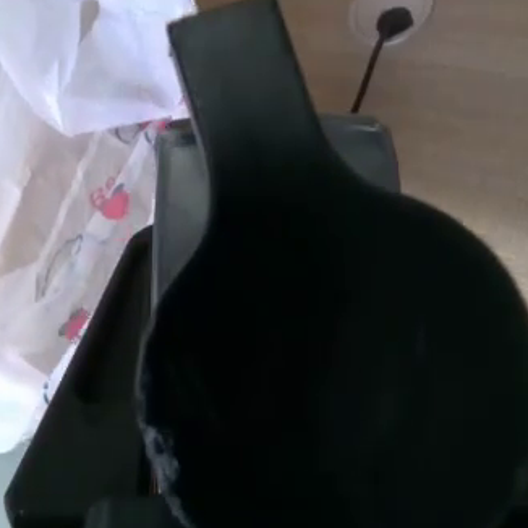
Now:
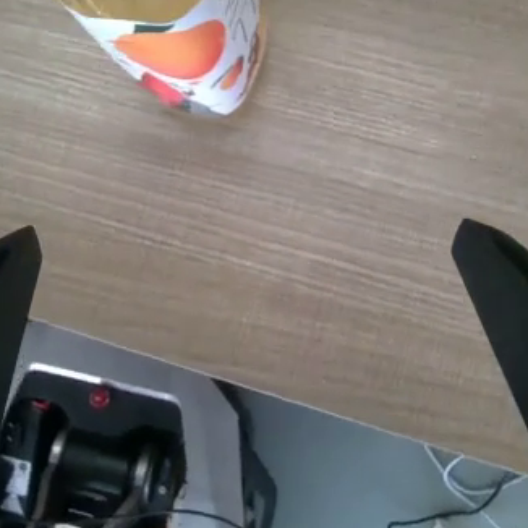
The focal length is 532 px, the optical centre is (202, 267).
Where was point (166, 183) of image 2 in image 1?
out of view
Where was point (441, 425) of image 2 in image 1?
out of view
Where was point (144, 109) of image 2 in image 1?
out of view
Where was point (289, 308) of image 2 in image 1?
out of view
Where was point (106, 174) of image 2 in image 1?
out of view
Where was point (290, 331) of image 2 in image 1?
out of view
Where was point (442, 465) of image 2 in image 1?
out of view
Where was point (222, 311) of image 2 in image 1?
out of view
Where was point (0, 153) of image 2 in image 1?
out of view
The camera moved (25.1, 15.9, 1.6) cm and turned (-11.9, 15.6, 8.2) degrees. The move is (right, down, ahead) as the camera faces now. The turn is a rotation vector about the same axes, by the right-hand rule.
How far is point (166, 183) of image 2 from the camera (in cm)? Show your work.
In image 1: out of view, so can't triangulate
Depth ≈ 29.1 cm
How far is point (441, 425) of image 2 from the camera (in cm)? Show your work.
In image 1: out of view, so can't triangulate
Depth ≈ 27.2 cm
